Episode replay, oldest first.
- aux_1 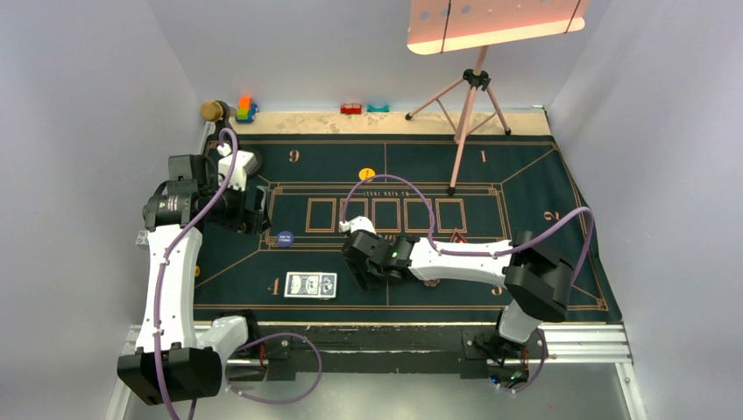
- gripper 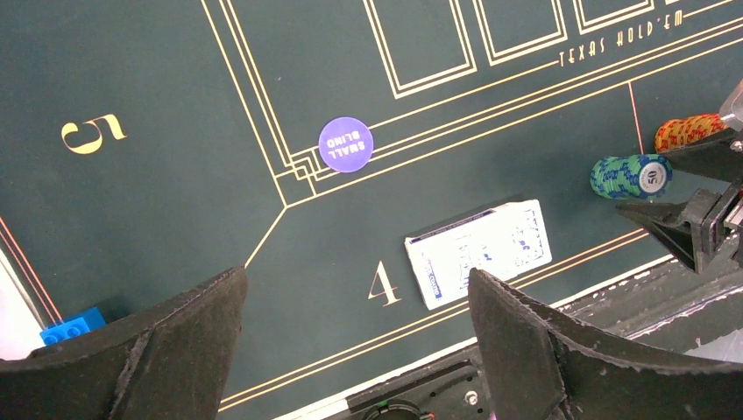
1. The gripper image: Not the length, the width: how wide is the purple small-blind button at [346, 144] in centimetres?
That'd be about 4.8 cm.
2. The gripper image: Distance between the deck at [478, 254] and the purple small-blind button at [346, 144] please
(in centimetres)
15.5 cm
